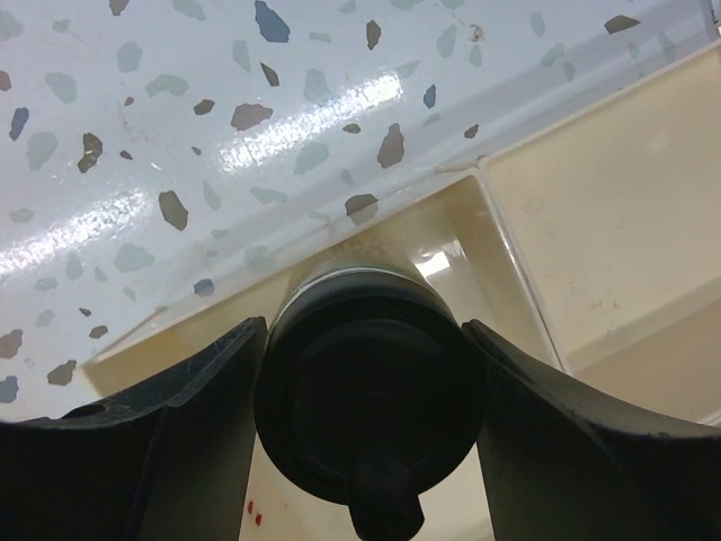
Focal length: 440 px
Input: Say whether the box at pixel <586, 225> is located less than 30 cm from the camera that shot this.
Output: yep
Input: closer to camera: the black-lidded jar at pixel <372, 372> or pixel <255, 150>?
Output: the black-lidded jar at pixel <372, 372>
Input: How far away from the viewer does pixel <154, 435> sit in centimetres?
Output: about 6.9 cm
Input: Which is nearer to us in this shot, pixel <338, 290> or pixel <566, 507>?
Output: pixel <566, 507>
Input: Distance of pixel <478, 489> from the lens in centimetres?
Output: about 27.0 cm
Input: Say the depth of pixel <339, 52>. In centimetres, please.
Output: about 21.6 cm
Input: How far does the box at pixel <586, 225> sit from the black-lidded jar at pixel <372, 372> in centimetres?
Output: about 18.7 cm
